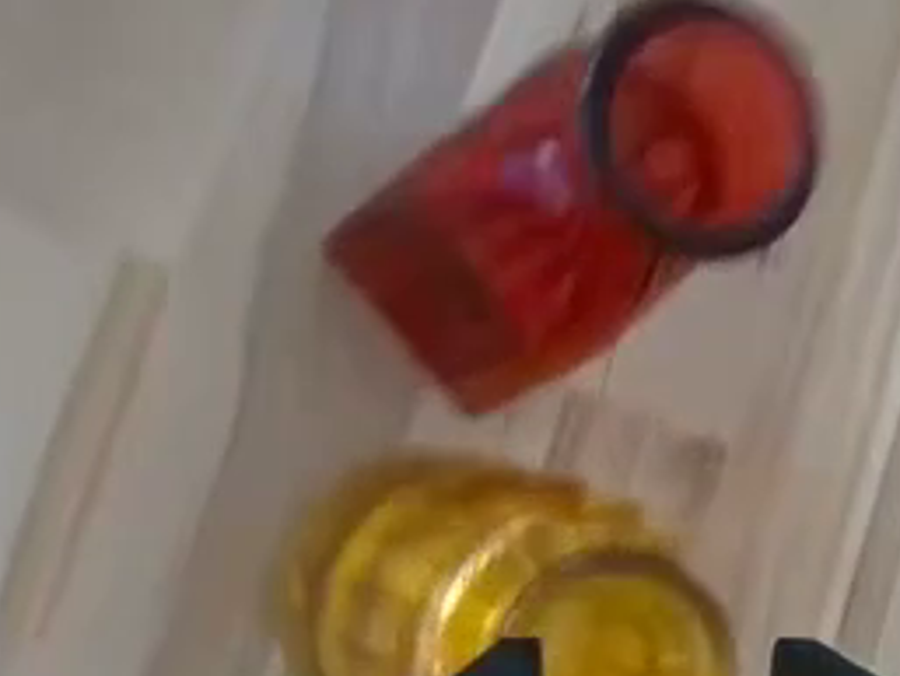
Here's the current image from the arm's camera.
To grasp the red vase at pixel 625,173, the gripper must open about 1.7 inches.
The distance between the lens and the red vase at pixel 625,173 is 6.0 inches.
